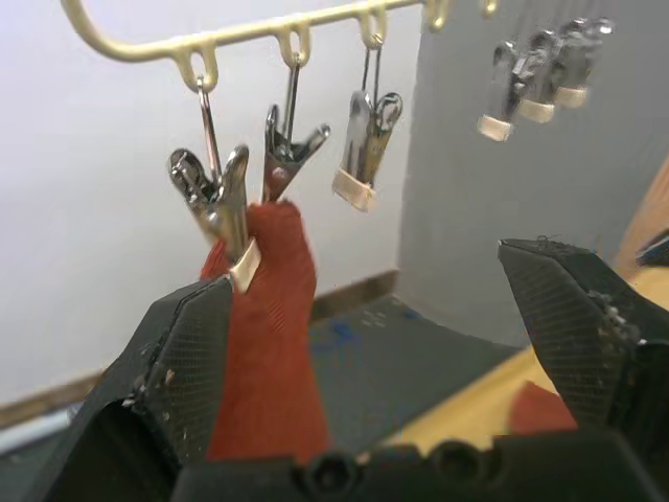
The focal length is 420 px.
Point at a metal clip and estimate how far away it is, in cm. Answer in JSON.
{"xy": [372, 119], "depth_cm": 15.5}
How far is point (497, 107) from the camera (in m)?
0.214
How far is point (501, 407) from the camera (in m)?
0.312
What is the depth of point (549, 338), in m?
0.085
